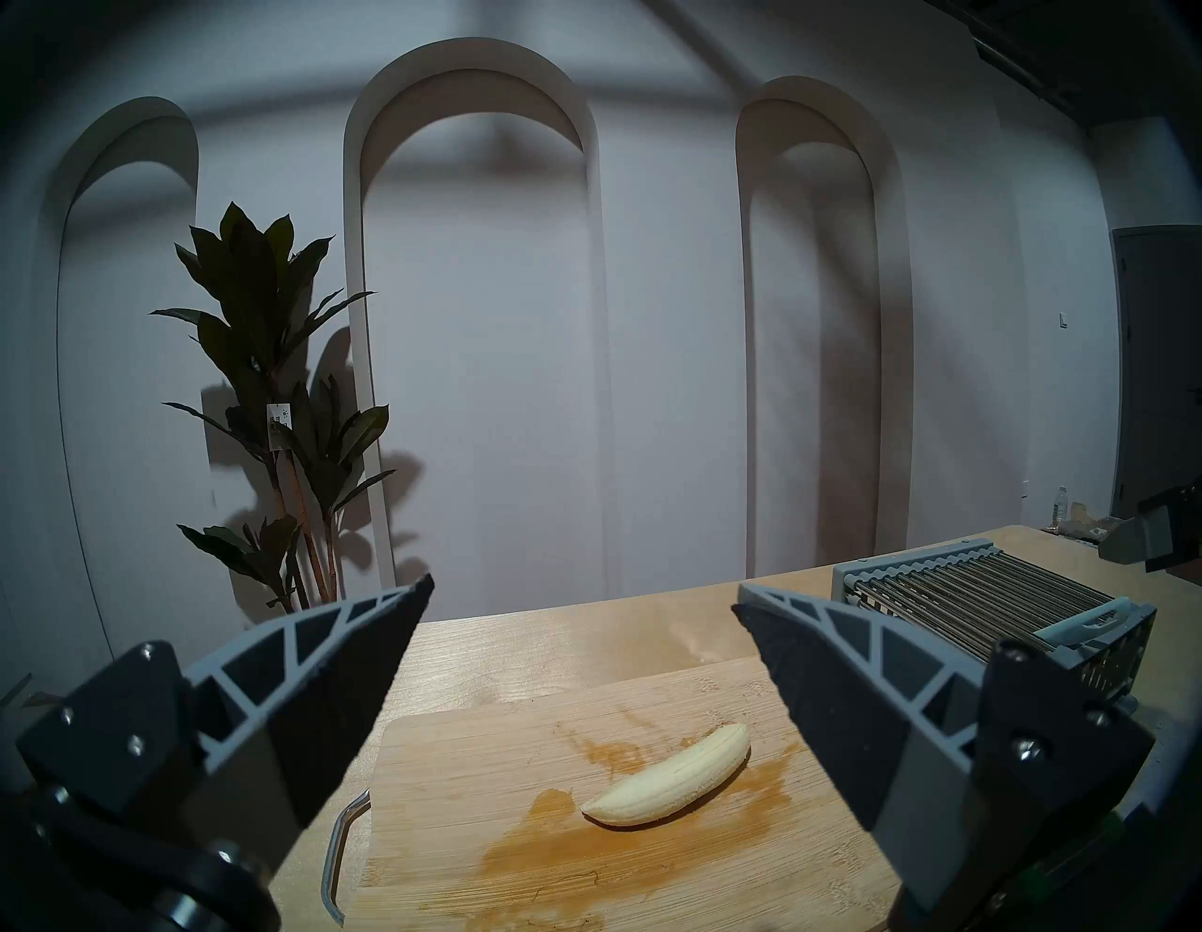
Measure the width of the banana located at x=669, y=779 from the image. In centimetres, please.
3.2 centimetres
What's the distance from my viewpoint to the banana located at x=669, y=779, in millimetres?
258 millimetres
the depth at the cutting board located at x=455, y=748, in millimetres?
322 millimetres
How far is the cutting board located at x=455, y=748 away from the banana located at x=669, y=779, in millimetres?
165 millimetres
